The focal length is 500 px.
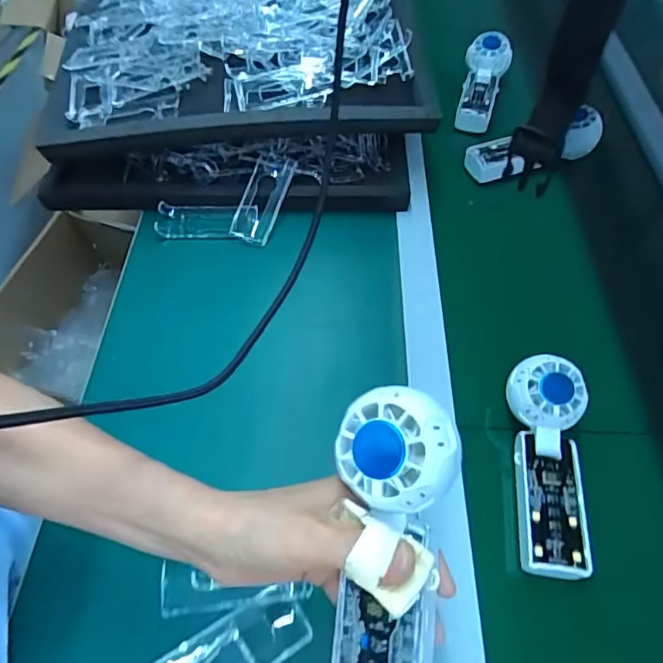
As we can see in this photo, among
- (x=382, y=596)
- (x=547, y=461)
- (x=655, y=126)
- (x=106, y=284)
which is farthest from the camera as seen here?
(x=106, y=284)

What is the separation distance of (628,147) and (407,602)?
65.4 cm

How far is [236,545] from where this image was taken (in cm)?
24.7

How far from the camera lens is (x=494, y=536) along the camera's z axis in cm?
44.7

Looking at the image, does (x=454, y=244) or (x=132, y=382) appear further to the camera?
(x=454, y=244)

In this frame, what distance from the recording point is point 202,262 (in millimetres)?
572

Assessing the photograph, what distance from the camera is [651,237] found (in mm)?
682

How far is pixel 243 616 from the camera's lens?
1.160 ft

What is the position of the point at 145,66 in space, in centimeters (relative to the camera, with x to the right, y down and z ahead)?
(-21.3, -30.5, 57.8)

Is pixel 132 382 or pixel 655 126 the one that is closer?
pixel 132 382

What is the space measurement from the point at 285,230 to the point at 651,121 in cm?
54.1

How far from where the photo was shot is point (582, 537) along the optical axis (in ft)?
1.234

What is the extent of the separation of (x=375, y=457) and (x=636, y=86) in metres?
0.671

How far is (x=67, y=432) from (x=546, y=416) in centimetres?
34.8

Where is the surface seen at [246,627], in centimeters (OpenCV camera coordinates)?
(-5.9, 20.6, 35.0)

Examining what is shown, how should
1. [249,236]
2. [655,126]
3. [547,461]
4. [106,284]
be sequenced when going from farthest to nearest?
[106,284], [655,126], [249,236], [547,461]

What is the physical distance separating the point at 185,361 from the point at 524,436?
0.386 meters

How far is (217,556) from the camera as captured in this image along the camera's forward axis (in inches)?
9.95

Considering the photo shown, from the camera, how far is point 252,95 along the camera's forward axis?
55.3 centimetres

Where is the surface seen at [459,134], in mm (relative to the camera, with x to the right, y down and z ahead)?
(175, -270, 688)

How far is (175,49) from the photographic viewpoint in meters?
0.578

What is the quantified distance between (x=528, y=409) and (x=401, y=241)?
25.3cm

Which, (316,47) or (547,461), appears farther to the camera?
(316,47)
